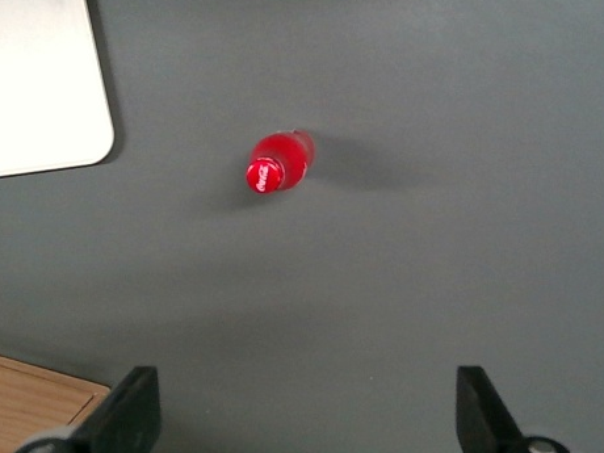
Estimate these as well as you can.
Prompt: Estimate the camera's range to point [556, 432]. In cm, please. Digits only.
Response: 63.8

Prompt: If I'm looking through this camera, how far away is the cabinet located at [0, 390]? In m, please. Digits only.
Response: 0.607

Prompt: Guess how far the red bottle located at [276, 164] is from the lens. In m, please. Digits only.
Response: 0.460

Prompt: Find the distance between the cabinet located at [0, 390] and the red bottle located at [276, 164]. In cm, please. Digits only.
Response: 42.9

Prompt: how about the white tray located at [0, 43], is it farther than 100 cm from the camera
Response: no

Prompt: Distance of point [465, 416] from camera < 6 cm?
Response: no

